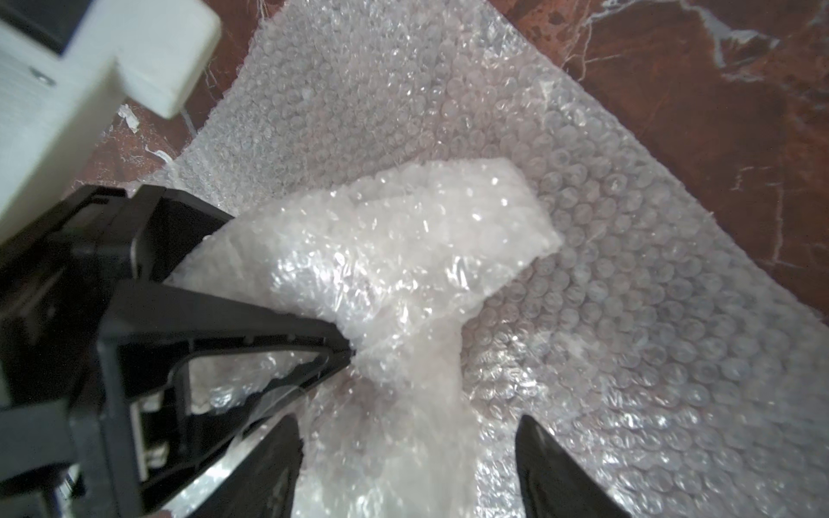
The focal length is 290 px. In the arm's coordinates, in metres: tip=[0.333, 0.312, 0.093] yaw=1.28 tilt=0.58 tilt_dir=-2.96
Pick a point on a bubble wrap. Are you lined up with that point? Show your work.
Bubble wrap: pixel (643, 340)
Spot straight below the gripper: (446, 359)
Gap right in the image ≈ 0.100 m
Gap up in the image ≈ 0.016 m
Image right, in the arm's axes = (cos(yaw), sin(yaw)) = (cos(1.28), sin(1.28)) = (0.287, 0.958)
Image up, in the arm's axes = (-sin(yaw), cos(yaw)) = (-0.958, 0.287)
Move = gap right × image right + gap up × image up = 0.100 × (0.287, 0.958) + 0.016 × (-0.958, 0.287) = (0.013, 0.100) m
New position = tip + move = (0.333, 0.312) + (0.013, 0.100) = (0.346, 0.412) m
Distance to move = √(0.013² + 0.100²) = 0.101 m
Lined up (within 0.02 m)? 0.101 ≥ 0.02, so no
